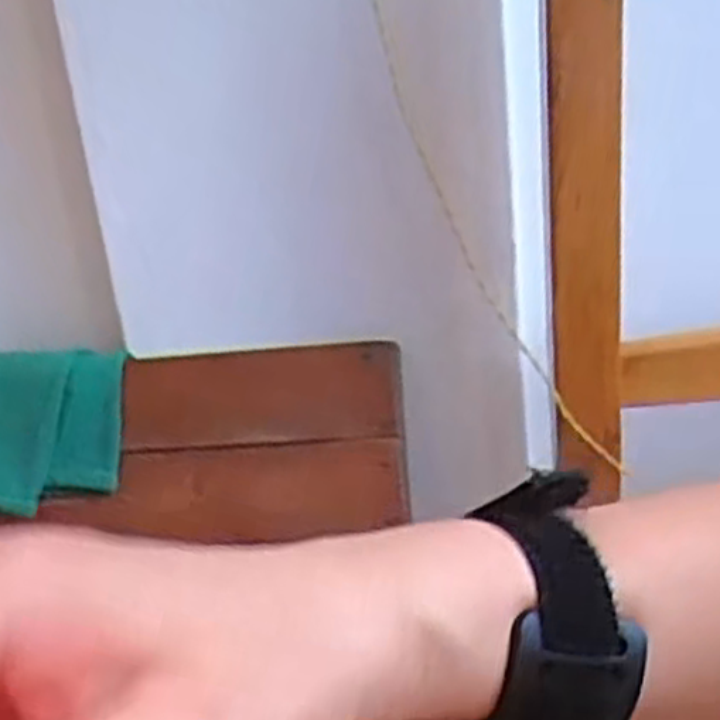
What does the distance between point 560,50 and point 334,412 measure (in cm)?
34.4

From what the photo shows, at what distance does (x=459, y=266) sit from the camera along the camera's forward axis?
3.108 feet

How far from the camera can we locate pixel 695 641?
0.850 ft

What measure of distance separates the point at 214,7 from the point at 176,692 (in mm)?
823

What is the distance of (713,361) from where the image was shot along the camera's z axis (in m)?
0.92

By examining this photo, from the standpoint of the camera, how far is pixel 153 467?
3.310 feet

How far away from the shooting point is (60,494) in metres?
1.03

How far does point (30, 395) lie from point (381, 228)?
1.150ft

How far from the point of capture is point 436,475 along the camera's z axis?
1.16 metres

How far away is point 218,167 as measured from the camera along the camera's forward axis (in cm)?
97.9

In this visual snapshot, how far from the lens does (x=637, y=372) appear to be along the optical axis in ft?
2.99

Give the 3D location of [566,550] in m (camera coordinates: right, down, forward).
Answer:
(0.048, 0.044, 0.253)

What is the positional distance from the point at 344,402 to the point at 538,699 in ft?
2.42

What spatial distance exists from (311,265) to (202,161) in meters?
0.12

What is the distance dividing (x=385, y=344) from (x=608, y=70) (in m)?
0.29

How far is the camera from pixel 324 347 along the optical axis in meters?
1.00

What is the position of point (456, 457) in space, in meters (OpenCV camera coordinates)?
(0.099, 0.102, 1.141)

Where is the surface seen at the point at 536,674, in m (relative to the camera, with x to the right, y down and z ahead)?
(0.039, 0.070, 0.240)
